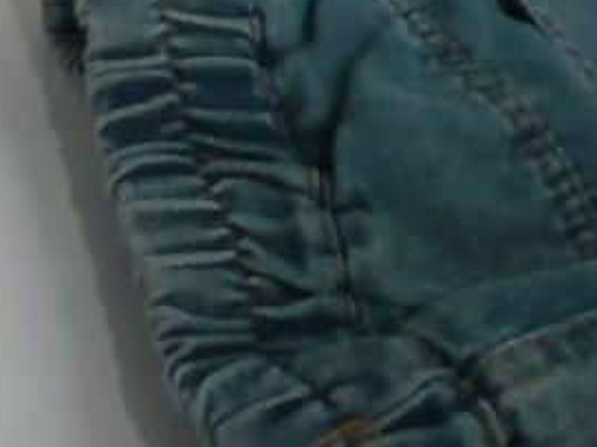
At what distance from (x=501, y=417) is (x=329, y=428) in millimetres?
41

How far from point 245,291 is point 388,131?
69 mm

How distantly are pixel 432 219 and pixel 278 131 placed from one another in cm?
4.8

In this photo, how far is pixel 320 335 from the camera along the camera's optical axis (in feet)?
1.082

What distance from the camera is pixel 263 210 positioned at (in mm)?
344

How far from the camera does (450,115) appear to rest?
380 mm

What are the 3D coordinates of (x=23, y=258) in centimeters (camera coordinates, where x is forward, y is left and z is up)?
(33.5, 6.9, -0.9)

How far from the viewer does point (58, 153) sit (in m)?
0.356

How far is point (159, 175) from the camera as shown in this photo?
1.130 feet

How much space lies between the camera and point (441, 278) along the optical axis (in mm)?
352

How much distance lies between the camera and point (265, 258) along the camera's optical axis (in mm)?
337

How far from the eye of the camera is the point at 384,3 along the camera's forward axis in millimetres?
401

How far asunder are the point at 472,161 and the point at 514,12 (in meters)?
0.068

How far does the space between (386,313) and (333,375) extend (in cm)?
3.1

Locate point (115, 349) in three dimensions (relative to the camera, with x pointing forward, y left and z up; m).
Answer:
(0.330, 0.045, -0.031)

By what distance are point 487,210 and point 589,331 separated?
0.159 ft

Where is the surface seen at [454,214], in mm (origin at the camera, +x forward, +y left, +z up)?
(362, -42, 2)

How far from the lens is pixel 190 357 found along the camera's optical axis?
314mm
